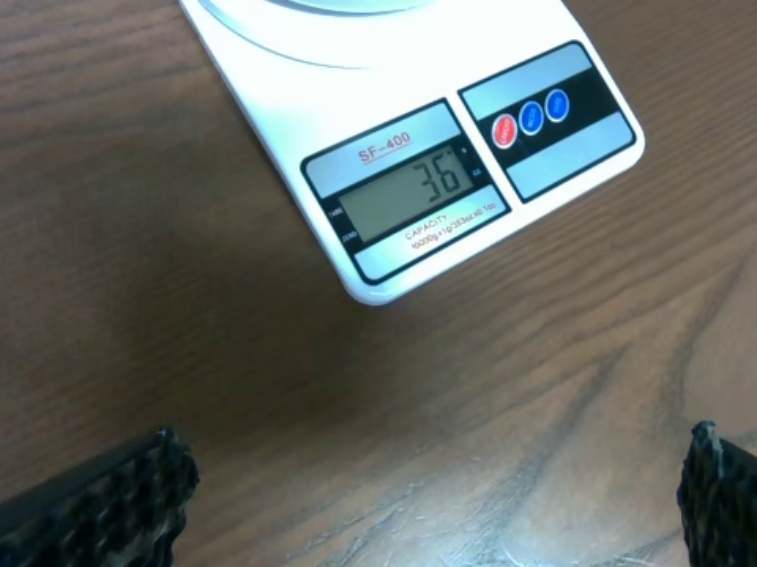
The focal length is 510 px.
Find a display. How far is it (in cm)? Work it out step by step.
Position in the image: (428, 180)
Endpoints: (352, 219), (460, 165)
Span in the image = √((460 − 352)² + (219 − 165)²) = 121 px
True span ≈ 5.0 cm
Distance from the camera = focal length × true span / span in the image = 510 × 5.0 / 121 = 21.1 cm
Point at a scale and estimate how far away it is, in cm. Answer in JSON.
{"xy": [442, 118], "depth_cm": 21.0}
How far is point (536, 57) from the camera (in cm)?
22.5
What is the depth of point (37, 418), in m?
0.173
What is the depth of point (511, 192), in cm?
21.2
